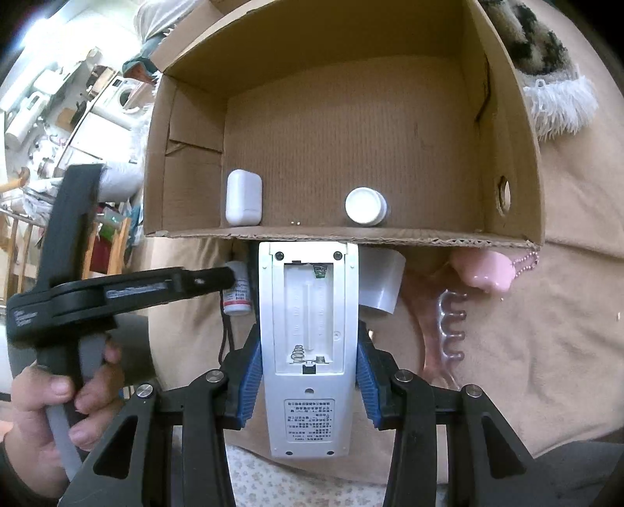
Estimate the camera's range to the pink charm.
Approx. 12.5 cm
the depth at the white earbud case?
Approx. 20.8 cm
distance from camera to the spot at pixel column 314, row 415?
Approx. 10.1 cm
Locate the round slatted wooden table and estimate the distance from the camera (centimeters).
Not in frame
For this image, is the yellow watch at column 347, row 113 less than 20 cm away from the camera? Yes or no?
Not in the image
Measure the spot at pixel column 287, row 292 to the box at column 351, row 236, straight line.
Approx. 3.9 cm
